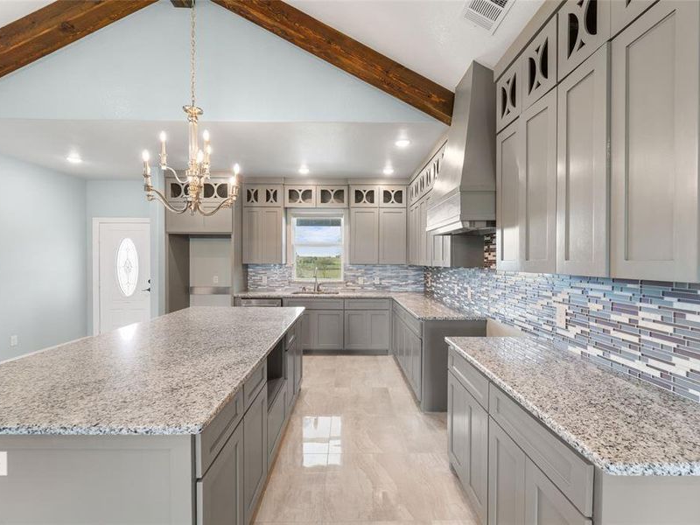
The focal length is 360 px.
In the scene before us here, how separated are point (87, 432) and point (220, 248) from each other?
490cm

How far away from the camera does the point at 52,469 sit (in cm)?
117

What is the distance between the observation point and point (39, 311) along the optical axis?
202 inches

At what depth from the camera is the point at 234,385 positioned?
1.44 meters

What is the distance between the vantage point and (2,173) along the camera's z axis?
4576 mm

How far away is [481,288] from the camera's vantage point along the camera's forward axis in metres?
3.30

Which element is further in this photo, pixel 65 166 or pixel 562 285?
pixel 65 166

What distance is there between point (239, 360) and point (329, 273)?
4.13 metres

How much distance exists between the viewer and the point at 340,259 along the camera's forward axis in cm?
593

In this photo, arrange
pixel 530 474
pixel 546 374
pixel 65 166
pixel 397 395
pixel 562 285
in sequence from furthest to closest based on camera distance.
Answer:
pixel 65 166
pixel 397 395
pixel 562 285
pixel 546 374
pixel 530 474

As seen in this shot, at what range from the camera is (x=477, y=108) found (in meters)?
2.53

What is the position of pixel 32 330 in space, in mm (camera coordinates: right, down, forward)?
(-4435, 948, 5033)

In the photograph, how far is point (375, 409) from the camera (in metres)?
3.40

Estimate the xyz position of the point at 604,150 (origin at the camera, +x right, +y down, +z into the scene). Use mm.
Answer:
(943, -414, 1314)

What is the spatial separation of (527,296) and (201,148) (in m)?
3.59

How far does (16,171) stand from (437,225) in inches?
217

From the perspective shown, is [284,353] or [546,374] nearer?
[546,374]

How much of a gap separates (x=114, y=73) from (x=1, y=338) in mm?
3783

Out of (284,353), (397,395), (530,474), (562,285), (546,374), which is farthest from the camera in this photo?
(397,395)

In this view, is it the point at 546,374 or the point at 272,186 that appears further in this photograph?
the point at 272,186

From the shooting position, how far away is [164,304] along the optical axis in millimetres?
5044

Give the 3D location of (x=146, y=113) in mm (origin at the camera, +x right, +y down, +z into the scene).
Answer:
(-1861, -1367, 3285)

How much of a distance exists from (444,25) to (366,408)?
10.5 ft
